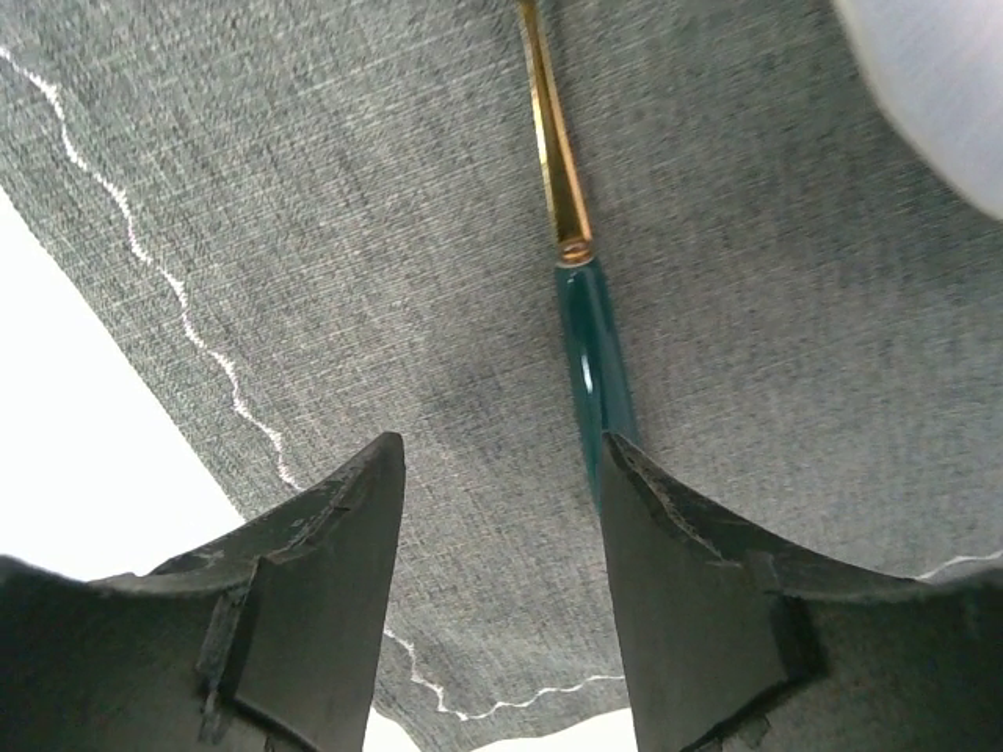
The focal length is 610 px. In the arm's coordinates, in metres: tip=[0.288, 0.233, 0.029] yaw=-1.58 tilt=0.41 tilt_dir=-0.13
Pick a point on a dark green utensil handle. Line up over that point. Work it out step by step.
Dark green utensil handle: pixel (601, 387)
Where the gripper would land: (495, 405)
Gap right in the picture ≈ 0.027 m
Gap up in the picture ≈ 0.008 m
Picture right, in the arm's axes = (cos(yaw), sin(yaw)) = (cos(-1.58), sin(-1.58)) = (-0.009, -1.000)
Picture up, in the arm's axes = (-sin(yaw), cos(yaw)) = (1.000, -0.009)
Move = gap right × picture right + gap up × picture up = 0.027 × (-0.009, -1.000) + 0.008 × (1.000, -0.009) = (0.008, -0.027) m
Goal = tip + move = (0.288, 0.233) + (0.008, -0.027) = (0.296, 0.206) m
Distance to move = √(0.008² + (-0.027)²) = 0.028 m
Lined up to begin with (within 0.02 m)? 0.028 ≥ 0.02, so no
